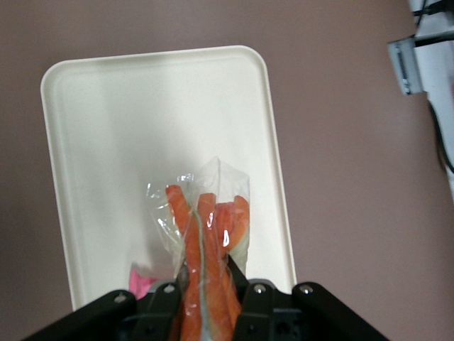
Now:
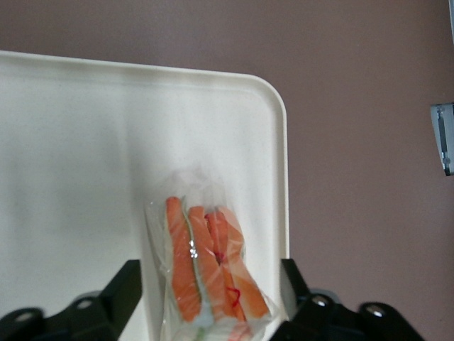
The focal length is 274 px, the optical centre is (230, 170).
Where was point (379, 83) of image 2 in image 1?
[339, 33]
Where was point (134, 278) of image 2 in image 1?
on the gripper
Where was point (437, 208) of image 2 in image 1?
[400, 123]
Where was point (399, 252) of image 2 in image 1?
[369, 158]
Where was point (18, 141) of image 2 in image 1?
[104, 108]
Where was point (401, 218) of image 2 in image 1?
[369, 133]
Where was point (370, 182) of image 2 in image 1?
[339, 109]
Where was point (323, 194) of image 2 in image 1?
[302, 120]
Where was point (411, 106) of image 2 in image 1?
[370, 46]
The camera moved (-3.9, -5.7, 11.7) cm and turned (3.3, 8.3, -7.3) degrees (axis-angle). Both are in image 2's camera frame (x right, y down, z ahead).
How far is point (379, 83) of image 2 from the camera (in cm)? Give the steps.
In image 1: (339, 33)
Lens distortion: small
Without the rotation = (339, 33) rotated by (-3.3, -8.3, 7.3) degrees = (307, 69)
Parallax in x = 307 - 379 = -72 px
Pixels from centre = 307 - 230 = 77 px
Depth = (focal length * move right - pixels from centre * move ahead) / parallax = (274 * (-3.9) - 77 * 11.7) / (-72) = (-1068.6 - 900.9) / (-72) = -1969.5 / (-72) = 27.4 cm
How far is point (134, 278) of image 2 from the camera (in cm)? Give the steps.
In image 1: it moves with the camera, so can't triangulate
Depth ~ 13.3 cm
